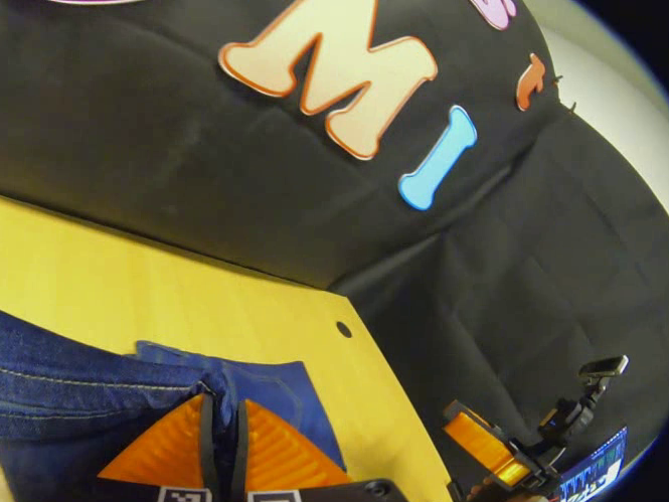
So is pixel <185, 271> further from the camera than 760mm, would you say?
no

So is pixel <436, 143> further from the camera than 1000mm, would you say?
no

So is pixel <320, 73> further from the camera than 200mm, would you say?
yes

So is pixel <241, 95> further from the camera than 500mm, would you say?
no

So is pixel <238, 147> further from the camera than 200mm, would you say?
yes

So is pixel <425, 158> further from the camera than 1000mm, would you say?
no

